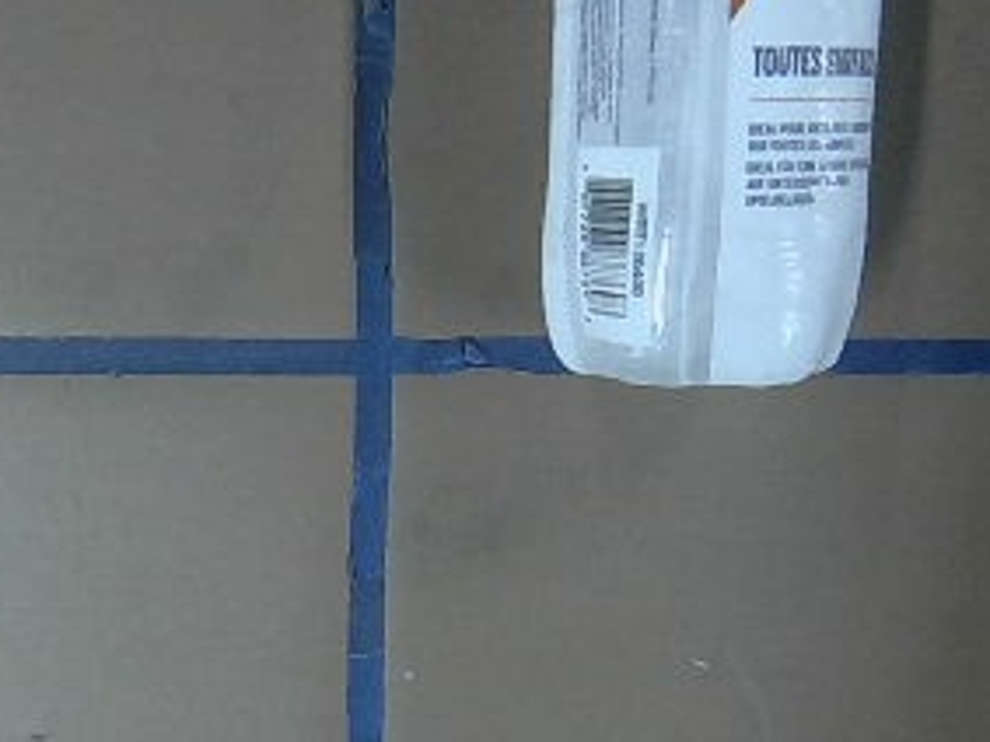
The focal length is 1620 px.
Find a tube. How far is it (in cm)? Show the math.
Location: (722, 29)
Edge pixels: (553, 26), (878, 36)
Span in the image = √((878 - 553)² + (36 - 26)²) = 325 px
True span ≈ 7.2 cm
Distance = focal length · true span / span in the image = 1620 · 7.2 / 325 = 35.9 cm
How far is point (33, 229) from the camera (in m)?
0.43
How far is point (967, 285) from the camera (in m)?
0.43
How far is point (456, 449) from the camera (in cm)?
44.4
